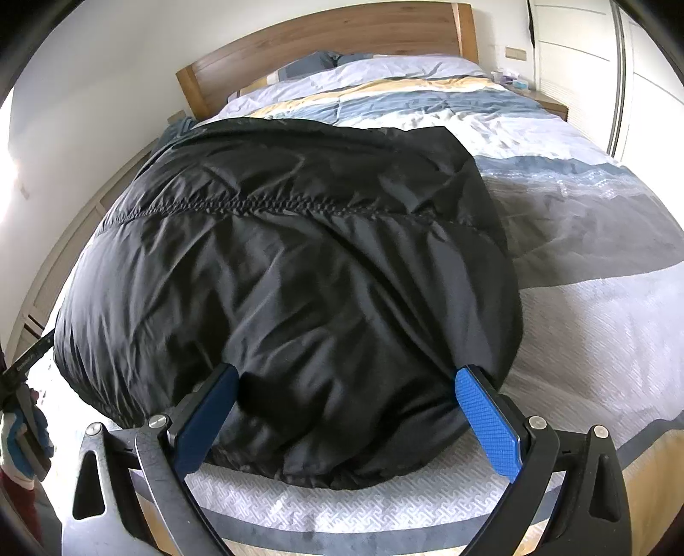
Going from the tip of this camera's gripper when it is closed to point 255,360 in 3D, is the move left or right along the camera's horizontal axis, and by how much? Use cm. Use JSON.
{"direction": "left", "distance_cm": 4.4}

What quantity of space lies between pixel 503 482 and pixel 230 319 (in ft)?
0.668

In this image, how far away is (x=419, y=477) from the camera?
0.142 metres

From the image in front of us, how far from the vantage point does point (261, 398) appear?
0.108 m

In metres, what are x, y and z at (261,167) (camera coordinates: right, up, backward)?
(-0.065, 0.094, -0.173)

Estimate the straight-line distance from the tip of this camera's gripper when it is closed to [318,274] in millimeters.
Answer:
48

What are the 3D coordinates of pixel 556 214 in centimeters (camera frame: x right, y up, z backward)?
(26.3, 9.8, -24.4)

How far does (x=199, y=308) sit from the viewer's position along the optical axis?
0.121m

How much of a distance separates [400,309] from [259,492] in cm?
17.9

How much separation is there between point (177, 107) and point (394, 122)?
171.6 cm

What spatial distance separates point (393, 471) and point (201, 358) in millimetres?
114

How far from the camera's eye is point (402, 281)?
132mm

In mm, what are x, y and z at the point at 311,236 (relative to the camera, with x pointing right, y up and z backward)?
(-21, 31, -143)

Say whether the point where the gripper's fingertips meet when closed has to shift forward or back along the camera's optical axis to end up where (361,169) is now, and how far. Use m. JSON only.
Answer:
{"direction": "forward", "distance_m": 0.057}

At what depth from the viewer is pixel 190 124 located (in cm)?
114.6

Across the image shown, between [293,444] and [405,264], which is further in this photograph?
[405,264]

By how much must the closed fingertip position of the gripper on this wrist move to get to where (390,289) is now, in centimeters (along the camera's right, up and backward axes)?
(2.0, 3.8, -0.2)

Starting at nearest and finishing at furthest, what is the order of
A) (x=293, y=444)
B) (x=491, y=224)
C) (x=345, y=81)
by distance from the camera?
(x=293, y=444) → (x=491, y=224) → (x=345, y=81)

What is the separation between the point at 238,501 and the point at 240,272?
185 mm

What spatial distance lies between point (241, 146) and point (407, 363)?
0.724 feet

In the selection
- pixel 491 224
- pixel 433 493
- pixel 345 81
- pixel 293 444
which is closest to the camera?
pixel 293 444

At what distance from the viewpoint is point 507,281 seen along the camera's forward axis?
0.432 feet

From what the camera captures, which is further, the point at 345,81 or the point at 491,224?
the point at 345,81

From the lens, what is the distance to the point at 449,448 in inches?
5.80

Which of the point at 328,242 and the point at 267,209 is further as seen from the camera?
the point at 267,209

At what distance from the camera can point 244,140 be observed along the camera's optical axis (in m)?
0.202

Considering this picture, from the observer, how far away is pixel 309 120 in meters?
0.225
